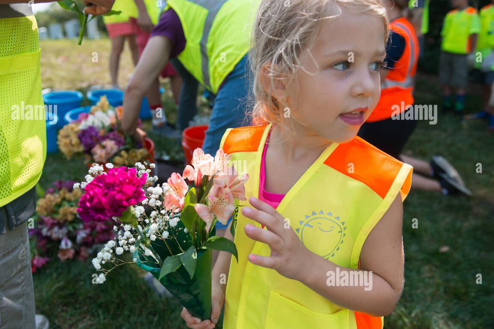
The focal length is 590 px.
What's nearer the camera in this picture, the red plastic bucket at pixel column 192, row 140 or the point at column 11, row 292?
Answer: The point at column 11, row 292 is closest.
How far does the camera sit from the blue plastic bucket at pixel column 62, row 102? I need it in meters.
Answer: Its depth is about 4.15 meters.
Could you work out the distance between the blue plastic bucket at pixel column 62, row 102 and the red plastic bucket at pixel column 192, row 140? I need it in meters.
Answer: approx 1.59 meters
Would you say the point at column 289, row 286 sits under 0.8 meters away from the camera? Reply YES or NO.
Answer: NO
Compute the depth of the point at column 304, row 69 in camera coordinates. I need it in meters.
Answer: Its depth is about 1.49 meters.
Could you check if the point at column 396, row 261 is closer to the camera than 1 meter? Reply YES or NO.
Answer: NO
